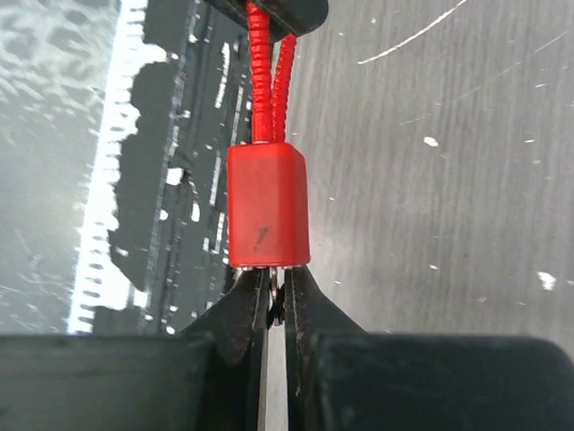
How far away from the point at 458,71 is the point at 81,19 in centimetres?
30.5

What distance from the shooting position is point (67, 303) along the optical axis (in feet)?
1.088

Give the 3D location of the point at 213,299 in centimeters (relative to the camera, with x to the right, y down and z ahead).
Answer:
(-5.3, 6.0, 30.1)

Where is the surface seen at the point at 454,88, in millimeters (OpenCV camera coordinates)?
(107, -81, 267)

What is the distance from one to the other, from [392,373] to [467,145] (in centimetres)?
25.8

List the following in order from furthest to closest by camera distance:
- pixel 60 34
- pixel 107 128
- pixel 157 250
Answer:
1. pixel 60 34
2. pixel 107 128
3. pixel 157 250

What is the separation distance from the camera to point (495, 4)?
264 millimetres

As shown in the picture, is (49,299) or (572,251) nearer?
(572,251)

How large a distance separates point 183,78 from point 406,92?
166 mm

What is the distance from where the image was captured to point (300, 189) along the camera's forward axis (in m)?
0.107

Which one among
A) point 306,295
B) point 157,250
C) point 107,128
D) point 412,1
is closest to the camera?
point 306,295

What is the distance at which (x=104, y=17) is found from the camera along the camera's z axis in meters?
0.345

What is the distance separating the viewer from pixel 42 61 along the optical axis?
14.15 inches

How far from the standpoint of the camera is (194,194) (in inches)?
12.24

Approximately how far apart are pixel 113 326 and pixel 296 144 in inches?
7.67

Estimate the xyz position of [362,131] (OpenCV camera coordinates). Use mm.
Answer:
(51, -56, 281)

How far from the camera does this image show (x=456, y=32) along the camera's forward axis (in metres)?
0.269

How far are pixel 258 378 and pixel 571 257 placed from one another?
0.740 feet

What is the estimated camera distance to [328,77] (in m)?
0.291

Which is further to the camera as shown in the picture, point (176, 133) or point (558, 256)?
point (176, 133)

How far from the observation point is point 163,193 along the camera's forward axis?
317mm

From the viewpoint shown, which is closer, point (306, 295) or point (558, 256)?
point (306, 295)

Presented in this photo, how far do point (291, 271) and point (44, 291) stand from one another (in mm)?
297
